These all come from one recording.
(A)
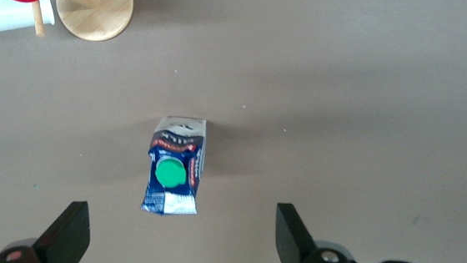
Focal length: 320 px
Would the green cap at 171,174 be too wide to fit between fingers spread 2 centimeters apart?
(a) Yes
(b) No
a
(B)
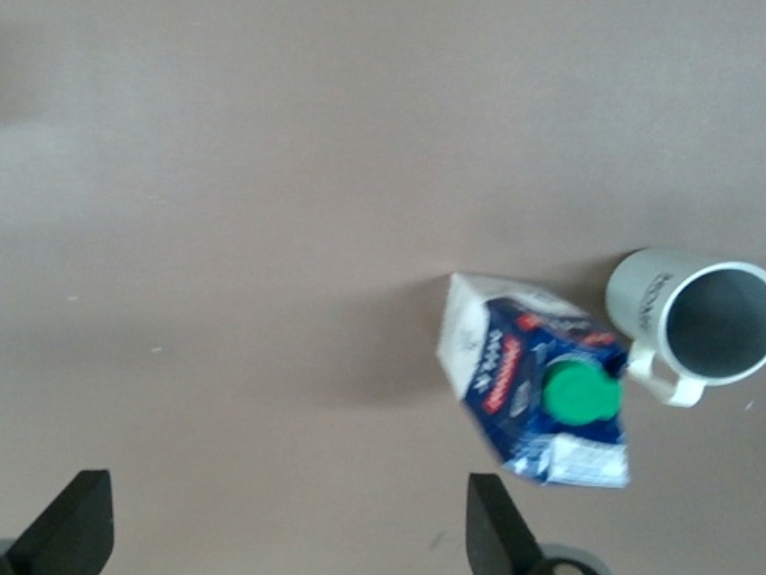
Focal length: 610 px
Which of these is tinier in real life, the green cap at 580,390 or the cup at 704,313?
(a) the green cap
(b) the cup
a
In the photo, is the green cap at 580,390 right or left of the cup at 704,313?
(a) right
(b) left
b
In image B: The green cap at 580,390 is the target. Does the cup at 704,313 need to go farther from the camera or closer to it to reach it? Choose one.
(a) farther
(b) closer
b
